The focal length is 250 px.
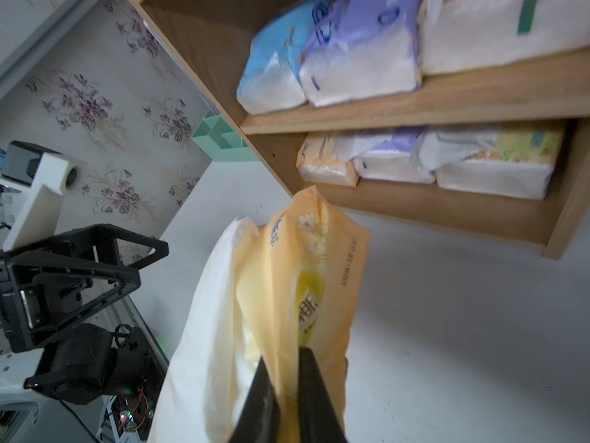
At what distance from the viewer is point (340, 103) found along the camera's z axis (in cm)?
23.4

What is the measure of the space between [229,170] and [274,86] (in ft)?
1.28

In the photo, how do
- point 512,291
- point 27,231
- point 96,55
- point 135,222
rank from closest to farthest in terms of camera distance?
point 27,231
point 512,291
point 96,55
point 135,222

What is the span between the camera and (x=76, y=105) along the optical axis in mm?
514

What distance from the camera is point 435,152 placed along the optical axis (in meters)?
0.26

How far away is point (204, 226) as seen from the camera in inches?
21.55

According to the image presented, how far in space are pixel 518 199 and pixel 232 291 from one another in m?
0.30

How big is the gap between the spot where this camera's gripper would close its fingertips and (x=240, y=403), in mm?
23

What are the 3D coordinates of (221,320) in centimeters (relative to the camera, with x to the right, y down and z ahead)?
(-3.1, 3.9, 10.3)

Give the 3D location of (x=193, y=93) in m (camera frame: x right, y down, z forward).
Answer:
(-0.291, -0.338, 0.686)

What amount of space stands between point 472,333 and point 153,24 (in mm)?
408

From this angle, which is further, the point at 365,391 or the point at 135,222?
the point at 135,222

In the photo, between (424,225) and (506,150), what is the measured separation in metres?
0.10

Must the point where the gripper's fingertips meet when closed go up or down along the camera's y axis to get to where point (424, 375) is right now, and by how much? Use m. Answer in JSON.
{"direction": "down", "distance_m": 0.086}

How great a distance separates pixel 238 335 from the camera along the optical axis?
101 mm

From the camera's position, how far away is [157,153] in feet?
2.14

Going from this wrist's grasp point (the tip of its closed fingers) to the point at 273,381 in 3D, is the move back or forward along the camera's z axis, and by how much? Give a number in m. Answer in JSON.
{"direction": "back", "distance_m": 0.020}

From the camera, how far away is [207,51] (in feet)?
0.88

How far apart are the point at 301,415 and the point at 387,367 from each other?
0.750 ft

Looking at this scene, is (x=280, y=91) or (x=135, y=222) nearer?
(x=280, y=91)

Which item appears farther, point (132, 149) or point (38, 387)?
point (132, 149)

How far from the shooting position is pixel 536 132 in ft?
0.76

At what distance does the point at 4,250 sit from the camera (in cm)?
18.9

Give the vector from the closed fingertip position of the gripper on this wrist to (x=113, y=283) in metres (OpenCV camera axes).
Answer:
(-0.154, 0.000, 0.113)

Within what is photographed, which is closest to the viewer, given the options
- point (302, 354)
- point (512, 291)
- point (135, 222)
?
point (302, 354)

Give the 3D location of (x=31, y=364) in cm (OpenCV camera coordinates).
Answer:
(-34.4, 17.4, 30.2)

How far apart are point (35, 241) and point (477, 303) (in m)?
0.42
